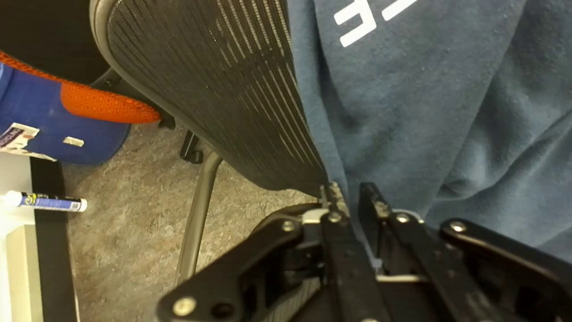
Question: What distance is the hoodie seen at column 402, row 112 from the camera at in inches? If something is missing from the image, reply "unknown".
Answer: roughly 6.7 in

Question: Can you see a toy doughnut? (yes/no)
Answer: no

